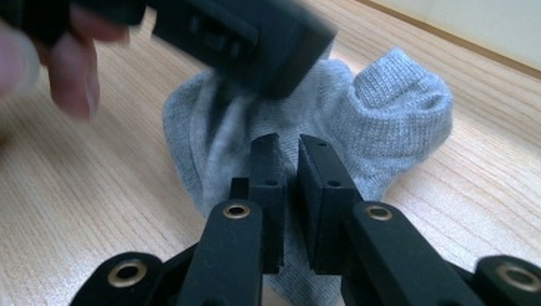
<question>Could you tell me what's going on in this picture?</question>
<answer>A black gripper reaches down to a crumpled grey knitted cloth, which looks like a sock, on a wood-grain surface, while some fingers and a blurry black object show at the upper left.</answer>
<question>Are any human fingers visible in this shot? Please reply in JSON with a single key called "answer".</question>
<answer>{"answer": "yes"}</answer>
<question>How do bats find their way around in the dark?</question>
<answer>Many bats use echolocation, making high-pitched calls and listening for the echoes.</answer>
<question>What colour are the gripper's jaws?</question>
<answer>The gripper's jaws are black.</answer>
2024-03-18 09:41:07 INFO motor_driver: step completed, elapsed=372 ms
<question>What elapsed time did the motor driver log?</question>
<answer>372 ms</answer>
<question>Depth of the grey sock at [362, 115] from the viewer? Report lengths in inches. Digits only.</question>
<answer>3.6</answer>
